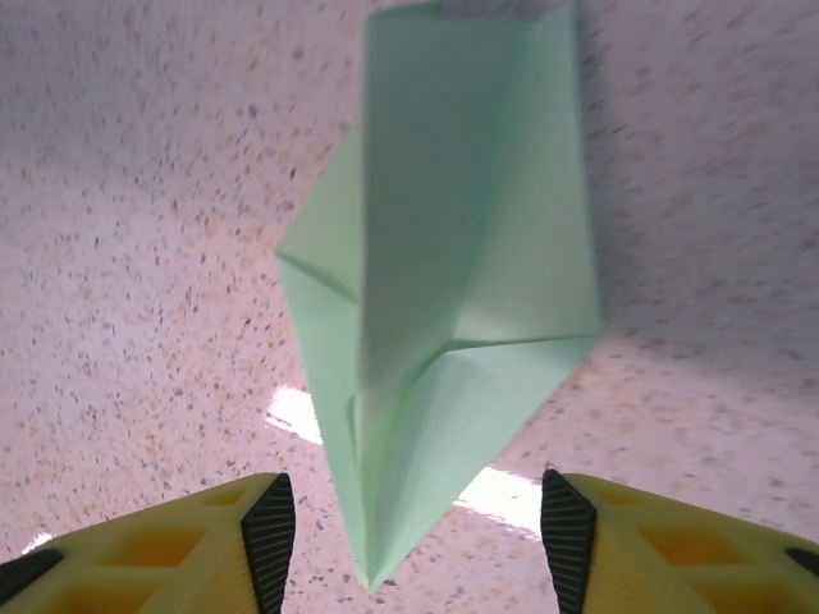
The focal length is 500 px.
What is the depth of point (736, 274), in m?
0.141
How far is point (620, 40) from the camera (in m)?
0.145
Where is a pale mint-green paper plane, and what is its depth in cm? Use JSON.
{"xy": [437, 261], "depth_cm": 16.6}
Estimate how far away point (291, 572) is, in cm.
20.3
